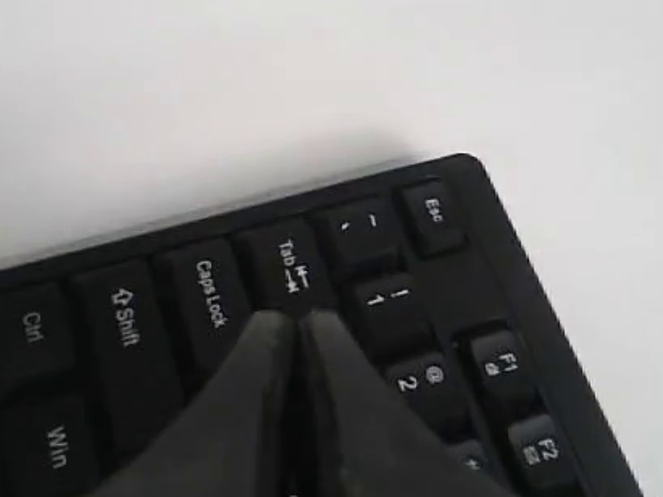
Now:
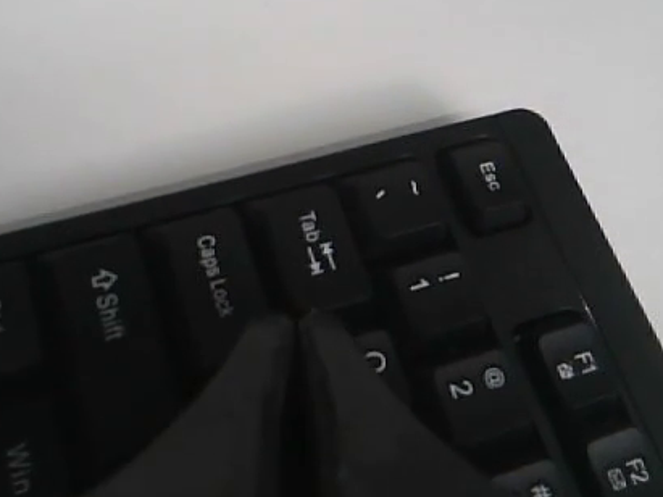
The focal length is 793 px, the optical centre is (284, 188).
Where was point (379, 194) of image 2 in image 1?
[344, 226]
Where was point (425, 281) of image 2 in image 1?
[380, 297]
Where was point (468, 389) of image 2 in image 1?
[414, 384]
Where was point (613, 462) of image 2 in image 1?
[529, 441]
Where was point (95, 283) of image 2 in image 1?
[116, 299]
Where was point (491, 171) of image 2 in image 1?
[435, 206]
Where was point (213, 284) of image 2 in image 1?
[210, 300]
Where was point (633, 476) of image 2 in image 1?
[544, 453]
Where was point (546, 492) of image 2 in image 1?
[475, 465]
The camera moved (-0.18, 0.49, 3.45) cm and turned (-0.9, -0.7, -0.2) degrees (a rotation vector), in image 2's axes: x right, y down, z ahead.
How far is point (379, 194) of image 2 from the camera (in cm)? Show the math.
Match in image 1: (344, 226)
Lens distortion: small
Corrected for the turn = (344, 226) rotated by (0.9, 0.7, 0.2) degrees = (354, 214)
Parallax in x = 354 - 379 = -25 px
Pixels from centre = 354 - 284 = 70 px
Depth = (focal length · move right - pixels from centre · move ahead) / parallax = (793 · (-0.18) - 70 · 3.45) / (-25) = (-142.74 - 241.5) / (-25) = -384.24 / (-25) = 15.4 cm
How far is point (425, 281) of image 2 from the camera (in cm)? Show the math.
Match in image 1: (380, 297)
Lens distortion: small
Corrected for the turn = (380, 297) rotated by (0.9, 0.7, 0.2) degrees = (389, 285)
Parallax in x = 389 - 425 = -36 px
Pixels from centre = 389 - 284 = 105 px
Depth = (focal length · move right - pixels from centre · move ahead) / parallax = (793 · (-0.18) - 105 · 3.45) / (-36) = (-142.74 - 362.25) / (-36) = -504.99 / (-36) = 14.0 cm
